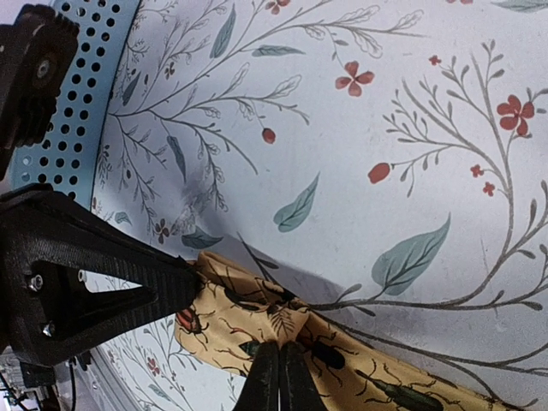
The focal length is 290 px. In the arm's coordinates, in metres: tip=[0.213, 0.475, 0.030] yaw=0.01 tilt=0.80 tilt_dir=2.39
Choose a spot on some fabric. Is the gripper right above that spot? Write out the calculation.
Fabric: at (248, 321)
Spot straight below the gripper: (304, 338)
Gap right in the picture ≈ -0.009 m
Gap up in the picture ≈ 0.012 m
Picture right, in the arm's axes = (cos(yaw), sin(yaw)) = (cos(0.01), sin(0.01)) = (1.000, 0.010)
Picture up, in the arm's axes = (-sin(yaw), cos(yaw)) = (-0.010, 1.000)
Move = gap right × picture right + gap up × picture up = -0.009 × (1.000, 0.010) + 0.012 × (-0.010, 1.000) = (-0.009, 0.012) m
Goal = tip + move = (0.213, 0.475) + (-0.009, 0.012) = (0.204, 0.487) m
Length of the move = √((-0.009)² + 0.012²) = 0.015 m
Lined up (within 0.02 m)? 0.015 < 0.02, so yes
